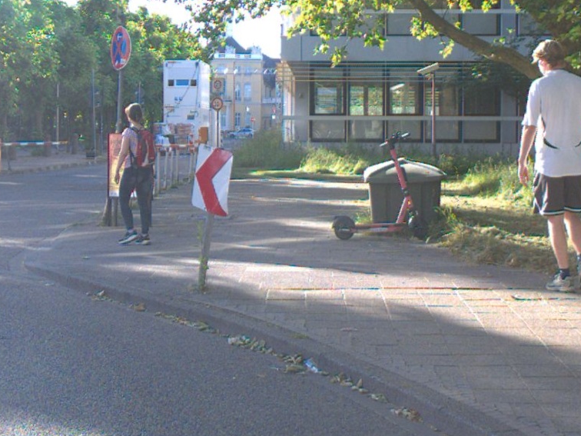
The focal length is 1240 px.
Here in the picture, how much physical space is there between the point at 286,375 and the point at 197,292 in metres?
2.75

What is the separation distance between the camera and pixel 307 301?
31.4ft

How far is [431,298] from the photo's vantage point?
968cm

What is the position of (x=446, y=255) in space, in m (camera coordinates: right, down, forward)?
(1.61, 0.37, 13.06)

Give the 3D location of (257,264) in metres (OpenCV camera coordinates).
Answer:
(-0.32, 0.43, 12.22)

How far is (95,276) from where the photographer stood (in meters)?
11.3

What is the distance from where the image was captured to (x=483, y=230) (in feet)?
46.2

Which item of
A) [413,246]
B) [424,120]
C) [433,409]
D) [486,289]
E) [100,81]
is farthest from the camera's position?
[100,81]

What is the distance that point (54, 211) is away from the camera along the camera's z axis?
73.7 ft

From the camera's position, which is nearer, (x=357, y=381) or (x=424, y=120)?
(x=357, y=381)

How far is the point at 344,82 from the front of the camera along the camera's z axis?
45.7 metres

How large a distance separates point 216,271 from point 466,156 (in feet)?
88.9

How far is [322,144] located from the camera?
147 feet

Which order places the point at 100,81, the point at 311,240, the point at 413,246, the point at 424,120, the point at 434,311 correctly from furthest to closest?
the point at 100,81 → the point at 424,120 → the point at 311,240 → the point at 413,246 → the point at 434,311

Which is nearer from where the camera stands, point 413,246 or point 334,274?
point 334,274

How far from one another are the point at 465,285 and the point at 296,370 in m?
3.13

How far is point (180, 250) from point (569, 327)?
6529mm

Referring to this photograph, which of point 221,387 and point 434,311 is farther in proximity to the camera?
point 434,311

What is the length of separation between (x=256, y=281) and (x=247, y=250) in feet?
10.8

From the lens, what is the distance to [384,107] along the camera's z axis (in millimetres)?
45526

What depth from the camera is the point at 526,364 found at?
7213mm

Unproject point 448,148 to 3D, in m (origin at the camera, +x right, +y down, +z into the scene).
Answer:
(5.66, -2.37, 44.86)

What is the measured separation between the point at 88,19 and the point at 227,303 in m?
65.3
